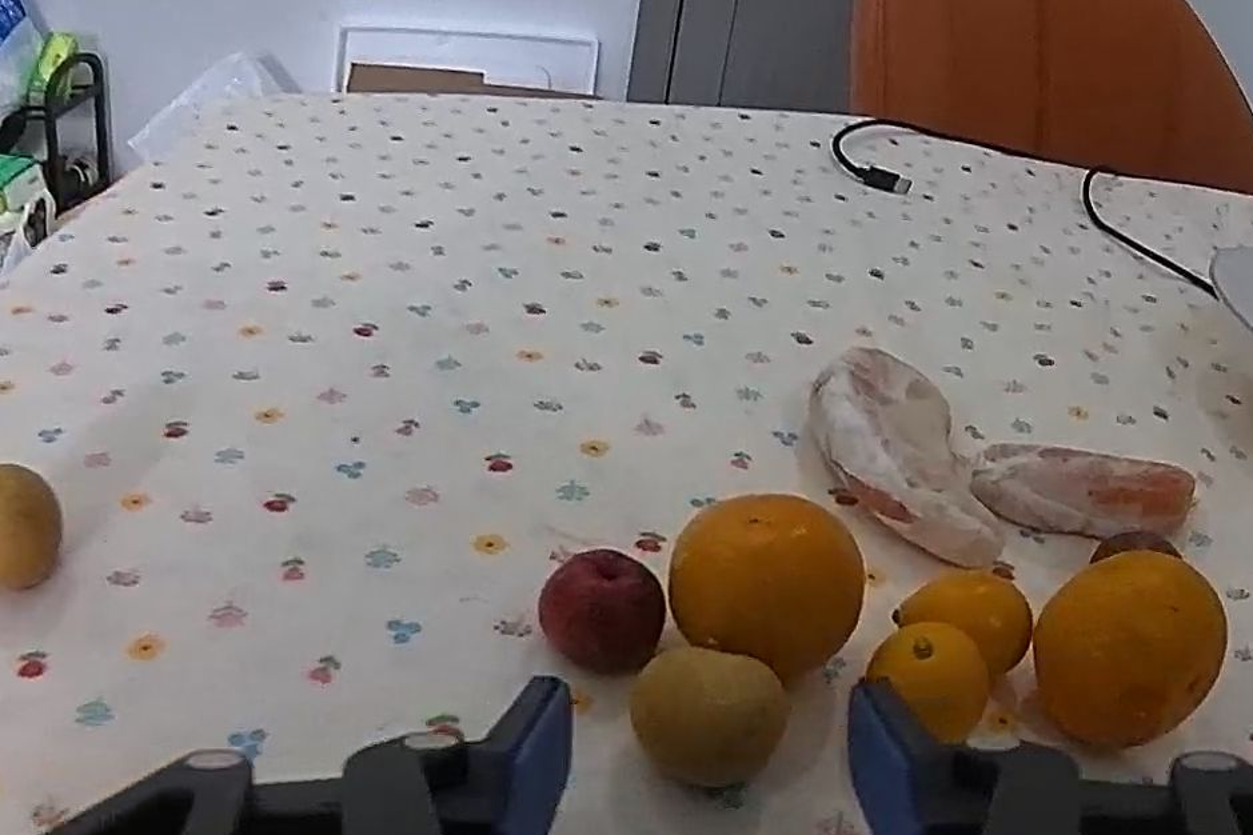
Q1. Estimate depth: the red fruit located at (603, 606). Roughly is fine. Don't use digits.
A1. Nineteen centimetres

Q2. How far is the yellowish fruit located at (1129, 642) away from the red fruit located at (603, 606)? Roughly is fine. Don't use digits.
A2. Eleven centimetres

Q3. Find the depth of the yellowish fruit located at (1129, 642). Roughly is fine. Don't use digits.
A3. Nineteen centimetres

